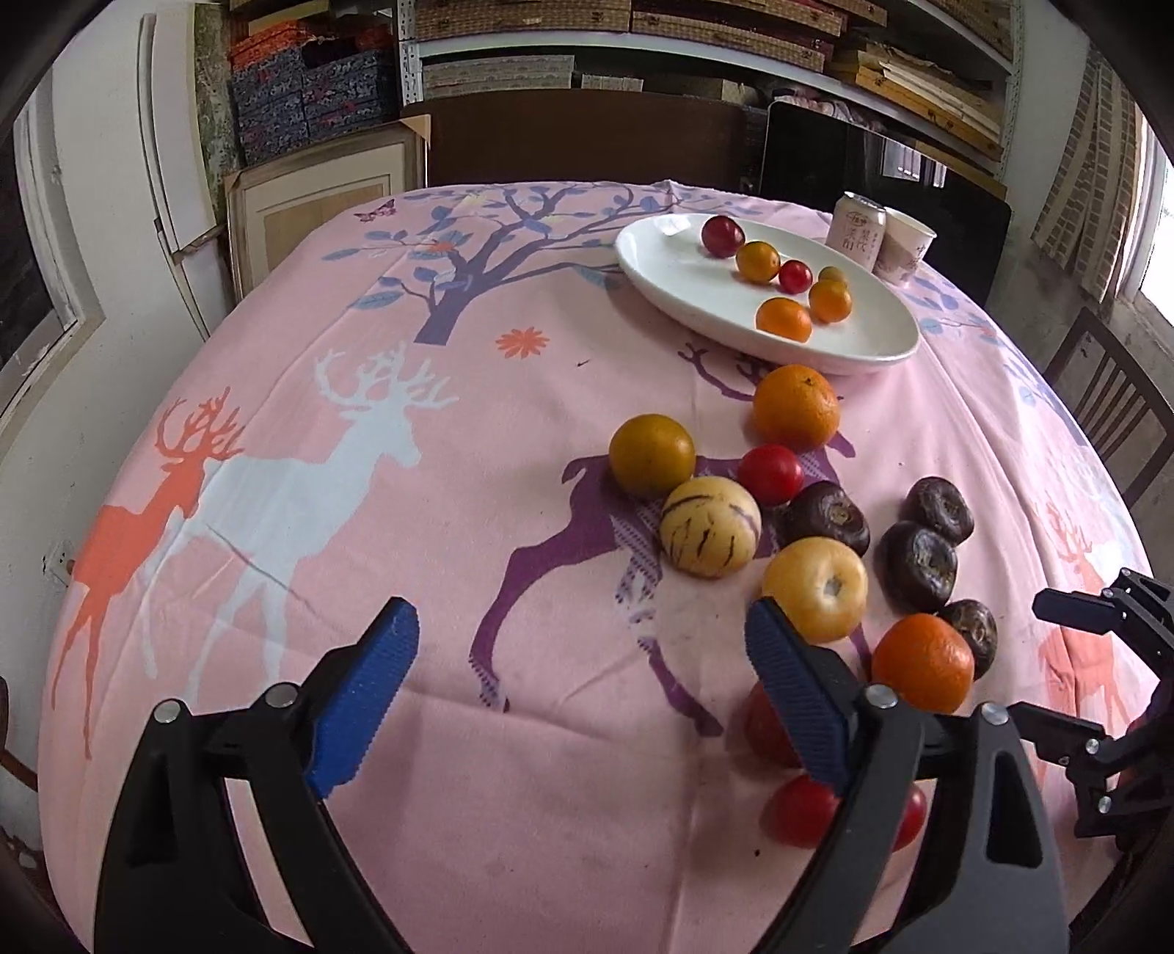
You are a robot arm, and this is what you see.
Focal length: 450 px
<question>Which direction must the pale yellow round fruit @ (815, 588) be moved, horizontally, to be centred in the photograph?</question>
<answer>Left.</answer>
<question>Is the cream purple-striped melon-like fruit @ (709, 525) less than 0.09 metres in width? Write 1 for yes and 0 for no.</question>
<answer>1</answer>
<question>Tell me the move, in the camera's own directions (left/right, up/down, forward/back), that brings the pale yellow round fruit @ (815, 588) to where the cream purple-striped melon-like fruit @ (709, 525) is. Answer in meters.</question>
<answer>Left: 0.04 metres / up: 0.02 metres / forward: 0.02 metres.</answer>
